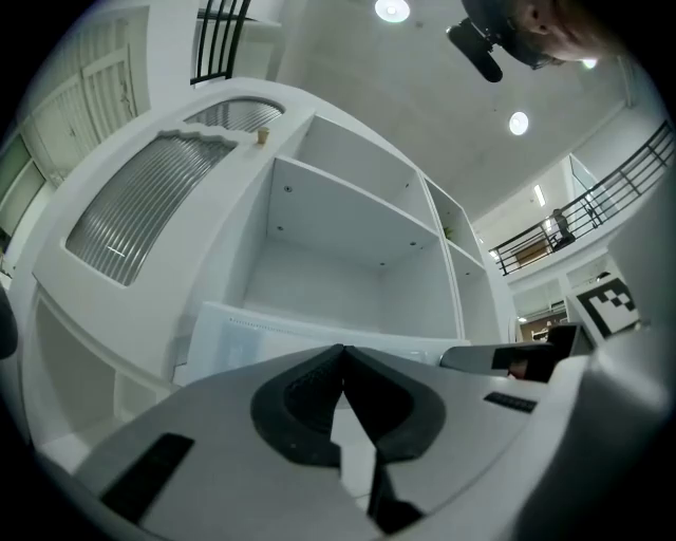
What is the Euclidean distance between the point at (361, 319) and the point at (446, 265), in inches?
10.3 in.

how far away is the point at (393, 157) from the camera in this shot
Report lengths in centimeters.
45.7 cm.

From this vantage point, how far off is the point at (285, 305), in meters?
0.366 m.

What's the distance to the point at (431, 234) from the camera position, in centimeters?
34.3 cm.

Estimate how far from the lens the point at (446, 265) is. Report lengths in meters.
0.313 m.

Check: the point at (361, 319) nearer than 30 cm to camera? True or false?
False.

